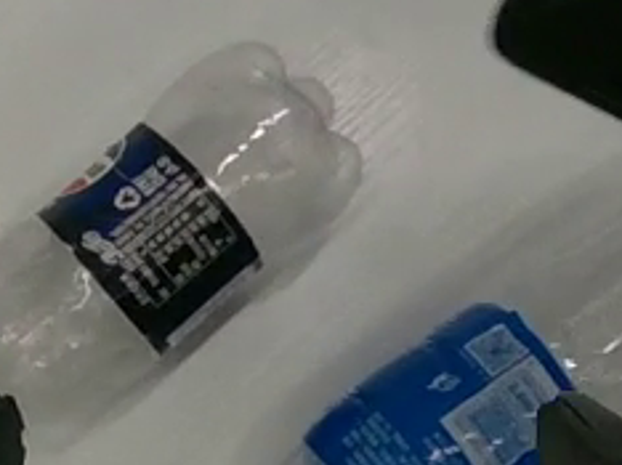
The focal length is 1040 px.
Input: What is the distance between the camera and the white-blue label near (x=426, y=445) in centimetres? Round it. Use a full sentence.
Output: The picture puts the white-blue label near (x=426, y=445) at a depth of 28 cm.
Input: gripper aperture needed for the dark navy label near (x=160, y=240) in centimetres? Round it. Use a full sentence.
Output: The span of the dark navy label near (x=160, y=240) from edge to edge is 5 cm.
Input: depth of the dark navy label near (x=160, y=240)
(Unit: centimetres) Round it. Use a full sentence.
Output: Measured from the camera, the dark navy label near (x=160, y=240) is 28 cm away.
